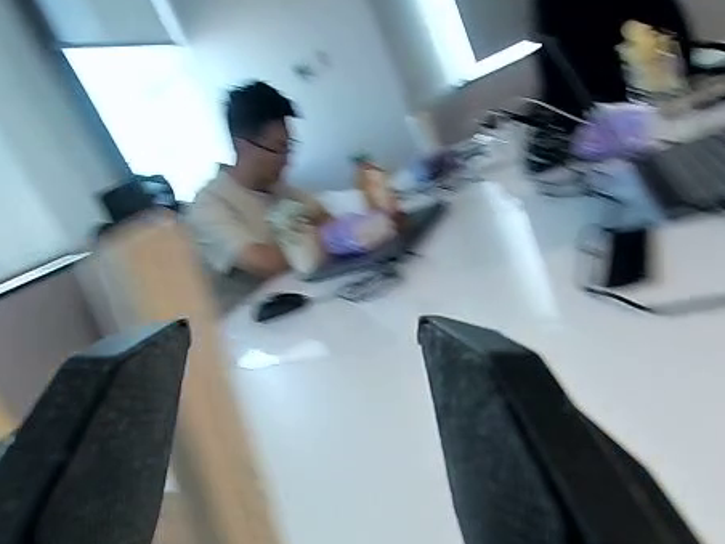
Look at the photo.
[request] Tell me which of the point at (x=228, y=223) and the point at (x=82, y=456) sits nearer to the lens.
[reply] The point at (x=82, y=456).
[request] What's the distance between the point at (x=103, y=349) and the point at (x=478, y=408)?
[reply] 0.060 m.
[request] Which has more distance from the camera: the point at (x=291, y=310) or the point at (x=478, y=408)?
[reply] The point at (x=291, y=310).
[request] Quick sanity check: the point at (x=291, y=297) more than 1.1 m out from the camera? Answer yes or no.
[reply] No.
